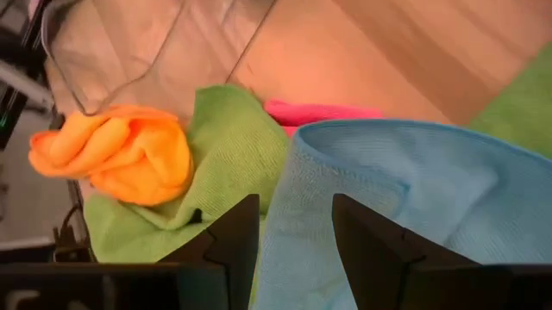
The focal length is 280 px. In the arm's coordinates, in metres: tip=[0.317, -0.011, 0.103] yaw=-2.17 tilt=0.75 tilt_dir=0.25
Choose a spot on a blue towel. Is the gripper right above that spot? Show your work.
Blue towel: pixel (454, 183)
Going straight down, the gripper lands at: (376, 196)
Offset right in the picture ≈ 0.049 m
Offset up in the picture ≈ 0.009 m
Picture right, in the arm's axes = (cos(yaw), sin(yaw)) = (cos(-2.17), sin(-2.17)) = (-0.564, -0.826)
Picture up, in the arm's axes = (-sin(yaw), cos(yaw)) = (0.826, -0.564)
Move = offset right × picture right + offset up × picture up = 0.049 × (-0.564, -0.826) + 0.009 × (0.826, -0.564) = (-0.020, -0.046) m
New position = tip + move = (0.317, -0.011) + (-0.020, -0.046) = (0.297, -0.057) m
Distance to move = √((-0.020)² + (-0.046)²) = 0.050 m
Lined up (within 0.02 m)? 0.050 ≥ 0.02, so no
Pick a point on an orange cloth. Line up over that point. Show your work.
Orange cloth: pixel (122, 146)
Going straight down, the gripper lands at: (376, 196)
Offset right in the picture ≈ -0.295 m
Offset up in the picture ≈ 0.055 m
Picture right, in the arm's axes = (cos(yaw), sin(yaw)) = (cos(-2.17), sin(-2.17)) = (-0.564, -0.826)
Picture up, in the arm's axes = (-sin(yaw), cos(yaw)) = (0.826, -0.564)
Move = offset right × picture right + offset up × picture up = -0.295 × (-0.564, -0.826) + 0.055 × (0.826, -0.564) = (0.212, 0.213) m
New position = tip + move = (0.317, -0.011) + (0.212, 0.213) = (0.529, 0.202) m
Distance to move = √(0.212² + 0.213²) = 0.301 m
Lined up to begin with (within 0.02 m)? 0.301 ≥ 0.02, so no
